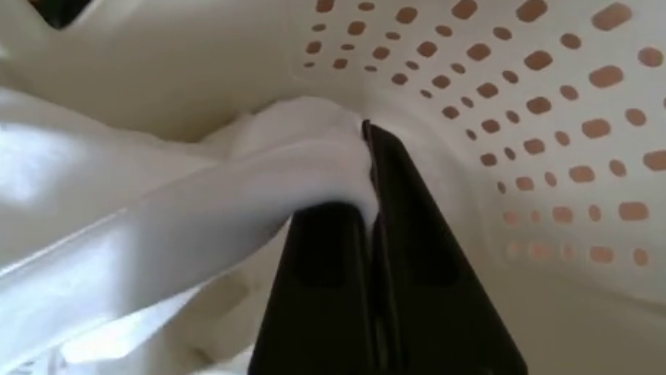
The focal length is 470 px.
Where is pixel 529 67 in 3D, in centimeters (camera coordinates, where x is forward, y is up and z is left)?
(36.3, 9.3, -15.3)

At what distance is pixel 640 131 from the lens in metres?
0.329

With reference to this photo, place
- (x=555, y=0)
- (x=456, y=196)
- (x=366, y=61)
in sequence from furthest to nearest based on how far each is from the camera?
(x=456, y=196), (x=366, y=61), (x=555, y=0)

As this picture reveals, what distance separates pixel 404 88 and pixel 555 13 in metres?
0.182

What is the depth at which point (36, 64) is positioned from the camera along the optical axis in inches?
7.42

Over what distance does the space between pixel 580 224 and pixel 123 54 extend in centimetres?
37.2

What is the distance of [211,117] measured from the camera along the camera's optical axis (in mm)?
413

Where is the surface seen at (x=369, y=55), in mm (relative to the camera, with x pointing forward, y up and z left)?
(434, 123, -35)

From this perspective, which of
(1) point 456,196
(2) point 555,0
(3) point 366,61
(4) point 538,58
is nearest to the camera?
(2) point 555,0

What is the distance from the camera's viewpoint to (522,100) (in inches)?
15.61

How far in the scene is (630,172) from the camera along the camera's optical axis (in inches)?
13.77

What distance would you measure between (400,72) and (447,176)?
0.134 metres

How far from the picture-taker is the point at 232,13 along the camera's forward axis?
1.009 feet

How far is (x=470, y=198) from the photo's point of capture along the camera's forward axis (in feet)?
1.688

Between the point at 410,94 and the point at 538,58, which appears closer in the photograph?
the point at 538,58

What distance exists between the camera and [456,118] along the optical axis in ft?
1.574

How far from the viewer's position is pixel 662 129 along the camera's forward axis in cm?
31.6

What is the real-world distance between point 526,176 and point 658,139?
13.4cm

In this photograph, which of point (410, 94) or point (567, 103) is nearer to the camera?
point (567, 103)

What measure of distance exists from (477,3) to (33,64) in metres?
0.283

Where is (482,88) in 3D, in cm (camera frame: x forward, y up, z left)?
(41.8, 8.8, -13.3)

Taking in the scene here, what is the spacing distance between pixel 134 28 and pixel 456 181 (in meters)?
0.373
